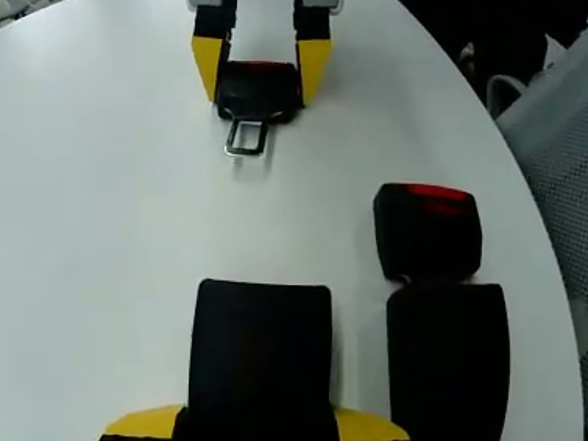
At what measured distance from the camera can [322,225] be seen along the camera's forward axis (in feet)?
0.585

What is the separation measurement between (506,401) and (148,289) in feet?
0.584

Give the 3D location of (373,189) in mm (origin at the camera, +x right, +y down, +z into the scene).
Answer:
(48, -19, 195)

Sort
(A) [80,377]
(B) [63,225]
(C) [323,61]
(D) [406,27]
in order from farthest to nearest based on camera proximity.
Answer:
(D) [406,27] > (C) [323,61] > (B) [63,225] > (A) [80,377]

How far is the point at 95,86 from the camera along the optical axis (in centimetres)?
23.8

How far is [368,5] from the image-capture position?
36.6 centimetres

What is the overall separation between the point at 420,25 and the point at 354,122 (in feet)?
0.821

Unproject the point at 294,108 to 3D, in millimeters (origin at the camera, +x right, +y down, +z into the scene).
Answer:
(1, -76, 216)

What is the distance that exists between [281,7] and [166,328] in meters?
0.365

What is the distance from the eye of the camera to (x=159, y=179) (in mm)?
186

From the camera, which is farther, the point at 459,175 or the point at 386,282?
the point at 459,175

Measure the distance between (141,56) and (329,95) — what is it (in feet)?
0.596

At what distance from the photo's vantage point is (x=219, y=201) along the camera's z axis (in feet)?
0.594

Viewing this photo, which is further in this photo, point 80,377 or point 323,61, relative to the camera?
point 323,61

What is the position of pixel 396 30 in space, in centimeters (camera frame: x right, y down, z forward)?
(12.5, -22.2, 32.8)

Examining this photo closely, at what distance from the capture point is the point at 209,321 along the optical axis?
10.6 cm

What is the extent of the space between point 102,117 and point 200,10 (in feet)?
0.362

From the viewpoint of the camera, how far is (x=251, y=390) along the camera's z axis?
0.316 ft

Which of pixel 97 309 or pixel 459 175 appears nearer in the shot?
pixel 97 309

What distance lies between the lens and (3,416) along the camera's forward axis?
10.0cm

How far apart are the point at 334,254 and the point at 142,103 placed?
0.182 meters

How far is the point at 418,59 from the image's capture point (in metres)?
0.291

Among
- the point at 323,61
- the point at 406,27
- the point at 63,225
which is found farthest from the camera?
the point at 406,27
